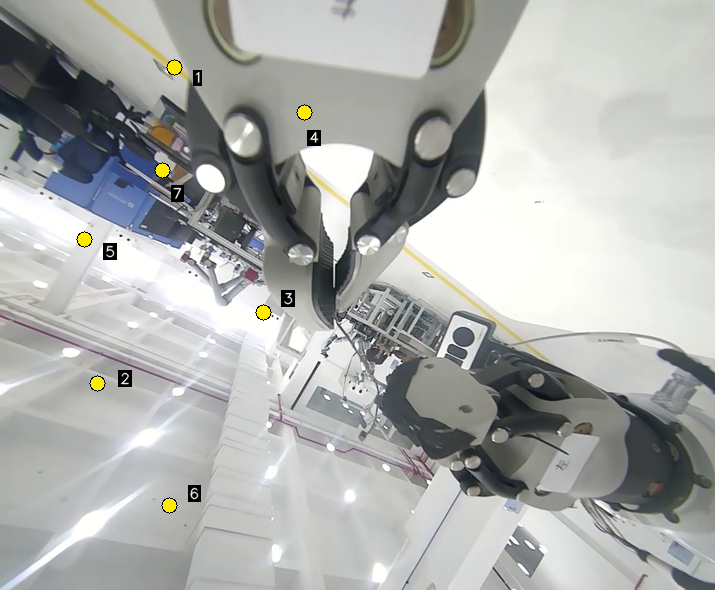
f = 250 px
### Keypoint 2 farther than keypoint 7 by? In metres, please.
1.82m

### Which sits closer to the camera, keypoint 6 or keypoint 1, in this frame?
Keypoint 1

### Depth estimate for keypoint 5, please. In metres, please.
5.26m

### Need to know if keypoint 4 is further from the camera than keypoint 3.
No

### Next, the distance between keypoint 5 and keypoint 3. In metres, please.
3.97m

